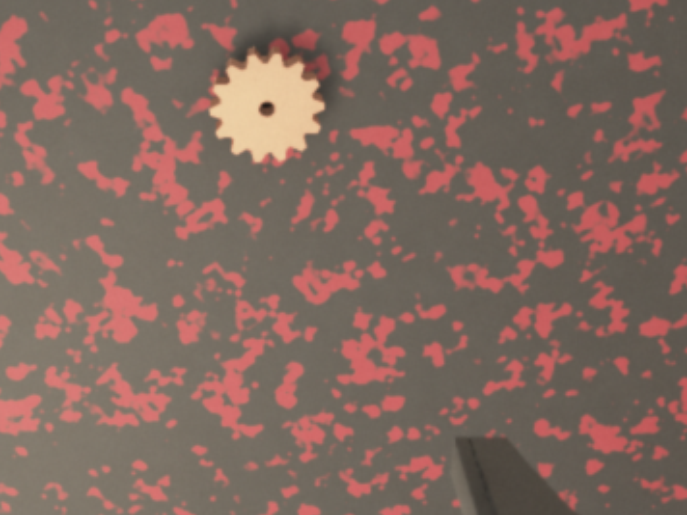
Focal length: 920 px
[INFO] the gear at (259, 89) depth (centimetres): 34.3
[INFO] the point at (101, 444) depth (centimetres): 42.1
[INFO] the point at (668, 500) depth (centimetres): 46.9
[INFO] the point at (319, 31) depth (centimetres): 34.7
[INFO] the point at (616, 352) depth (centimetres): 42.8
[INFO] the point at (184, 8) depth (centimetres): 33.7
